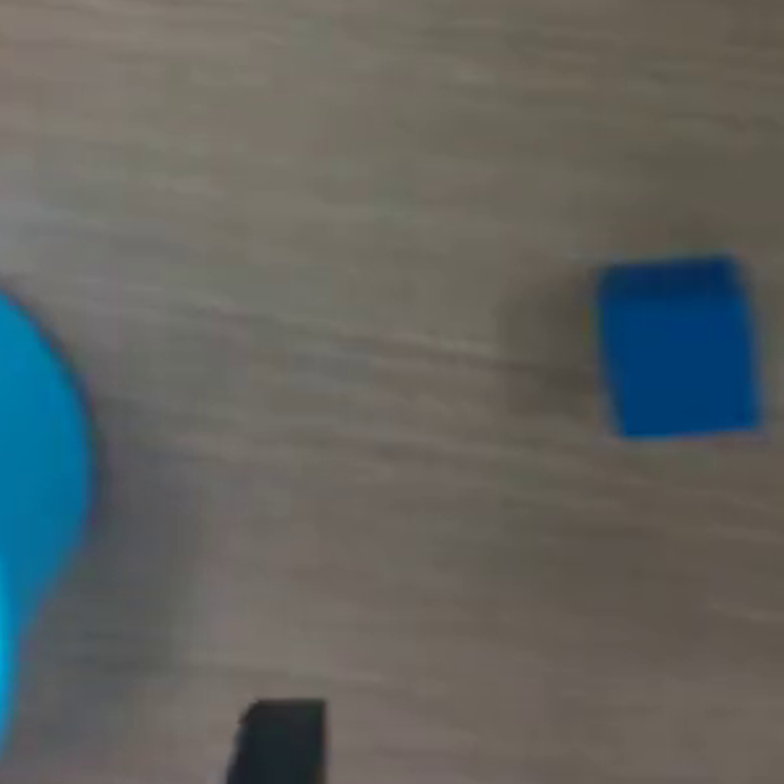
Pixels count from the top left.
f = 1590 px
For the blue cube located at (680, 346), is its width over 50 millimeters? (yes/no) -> No.
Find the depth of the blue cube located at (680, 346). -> 27.7 centimeters.
